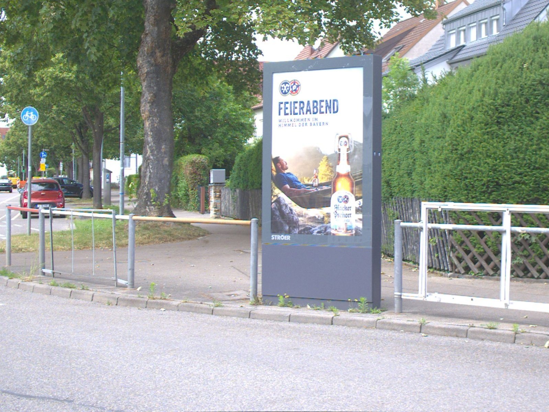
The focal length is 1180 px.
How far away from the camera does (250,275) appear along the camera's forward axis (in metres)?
15.6

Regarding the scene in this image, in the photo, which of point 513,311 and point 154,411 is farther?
point 513,311

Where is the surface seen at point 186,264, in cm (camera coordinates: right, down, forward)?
(-130, 87, 1749)

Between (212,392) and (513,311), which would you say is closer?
(212,392)

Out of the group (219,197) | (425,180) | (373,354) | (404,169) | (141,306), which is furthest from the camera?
(219,197)

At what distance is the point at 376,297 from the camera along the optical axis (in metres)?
11.8

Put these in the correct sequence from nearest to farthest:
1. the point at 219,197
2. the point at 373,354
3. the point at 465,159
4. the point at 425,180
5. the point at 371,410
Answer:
the point at 371,410 < the point at 373,354 < the point at 465,159 < the point at 425,180 < the point at 219,197

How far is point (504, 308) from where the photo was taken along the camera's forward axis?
35.8 ft

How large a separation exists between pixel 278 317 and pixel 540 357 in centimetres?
322

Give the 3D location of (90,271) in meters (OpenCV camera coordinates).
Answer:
(-2.63, 0.93, 16.76)

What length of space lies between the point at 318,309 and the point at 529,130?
375 cm

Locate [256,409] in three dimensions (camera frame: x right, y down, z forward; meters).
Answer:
(-0.12, 1.33, 7.72)

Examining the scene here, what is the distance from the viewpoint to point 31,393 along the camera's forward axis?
8.34 m

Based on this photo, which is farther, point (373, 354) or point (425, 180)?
point (425, 180)

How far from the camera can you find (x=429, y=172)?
1577cm

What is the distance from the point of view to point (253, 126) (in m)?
51.1

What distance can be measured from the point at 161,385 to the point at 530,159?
6.91 m

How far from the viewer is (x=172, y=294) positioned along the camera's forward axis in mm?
13323

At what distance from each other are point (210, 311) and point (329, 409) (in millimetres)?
4970

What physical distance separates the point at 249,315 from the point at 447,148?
408cm

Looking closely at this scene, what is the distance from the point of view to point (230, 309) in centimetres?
1246

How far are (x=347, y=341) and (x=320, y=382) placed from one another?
188cm

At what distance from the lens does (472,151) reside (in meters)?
14.4
